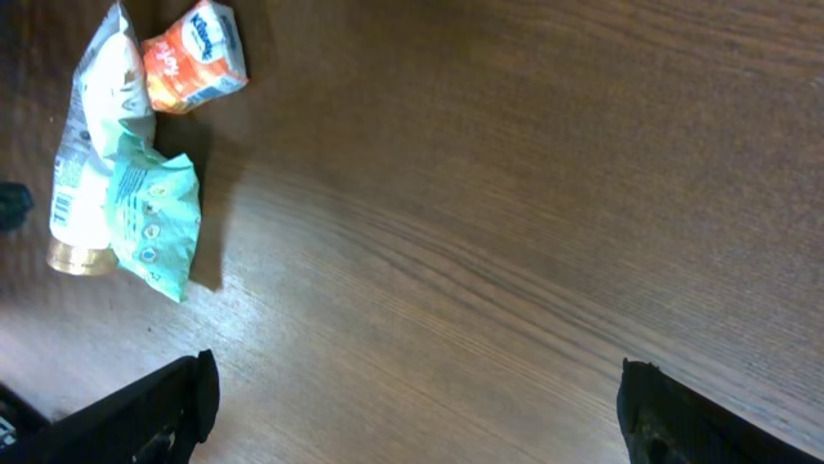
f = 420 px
State the lateral offset of the teal packet near x=152, y=208 with respect to the gripper tips. Use cm. Just the number. Positive means right. Answer: -18.3
State the lateral offset of the orange packet near x=193, y=57 with respect to the gripper tips. Use cm. Just the number. Use signs: + is right. Answer: -14.6
I'm the arm. In my wrist camera, how far is the orange packet near x=193, y=57 above or below where I'm pointing in cm? Just the number. Use signs: + is up. Answer: 6.1
